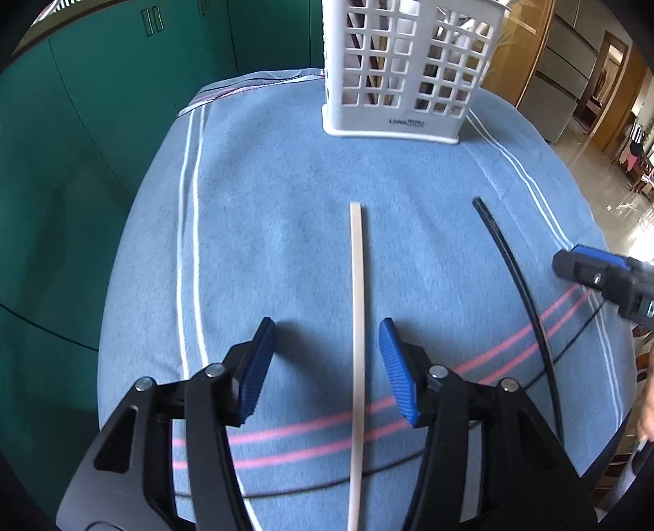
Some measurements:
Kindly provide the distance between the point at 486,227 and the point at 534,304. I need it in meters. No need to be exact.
0.07 m
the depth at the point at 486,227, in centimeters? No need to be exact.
17 cm
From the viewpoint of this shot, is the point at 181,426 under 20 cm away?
yes
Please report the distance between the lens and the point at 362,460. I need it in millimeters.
96 mm
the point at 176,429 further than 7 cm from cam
yes
